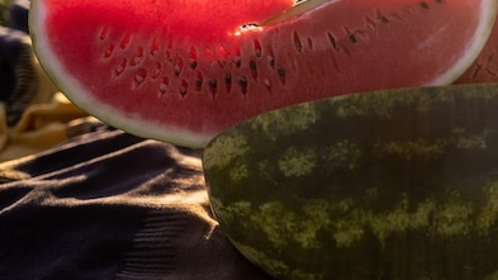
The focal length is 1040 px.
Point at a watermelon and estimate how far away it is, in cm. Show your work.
Pixel: (238, 43)
Edges: (37, 51), (489, 28)
Apparent size = √((489 − 37)² + (51 − 28)²) = 453 px
Real size ≈ 27.0 cm
Distance = focal length × real size ÷ apparent size = 1040 × 27.0 ÷ 453 = 62.0 cm
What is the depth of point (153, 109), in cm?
62.7
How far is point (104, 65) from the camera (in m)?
0.63
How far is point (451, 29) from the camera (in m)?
0.60
